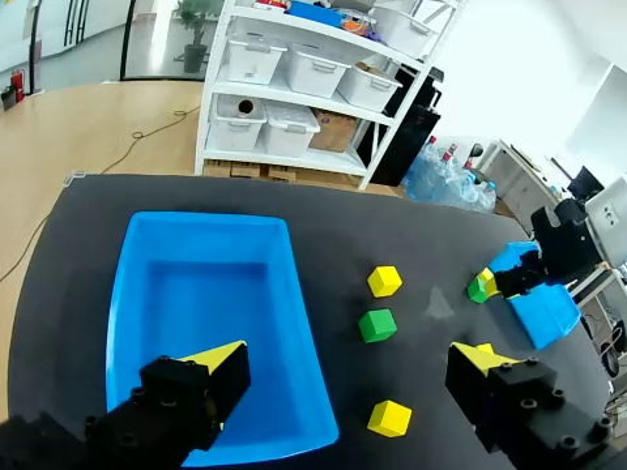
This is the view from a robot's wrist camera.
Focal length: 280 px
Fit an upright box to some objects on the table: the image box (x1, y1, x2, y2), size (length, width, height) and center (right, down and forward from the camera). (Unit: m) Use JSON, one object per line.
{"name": "yellow cube", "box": [367, 400, 411, 437], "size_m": [0.036, 0.031, 0.029], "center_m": [0.070, 0.190, 0.226]}
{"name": "green cube", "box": [359, 309, 397, 343], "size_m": [0.032, 0.032, 0.030], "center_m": [0.072, 0.111, 0.305]}
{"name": "yellow cube", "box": [367, 266, 402, 298], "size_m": [0.033, 0.031, 0.029], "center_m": [0.094, 0.066, 0.359]}

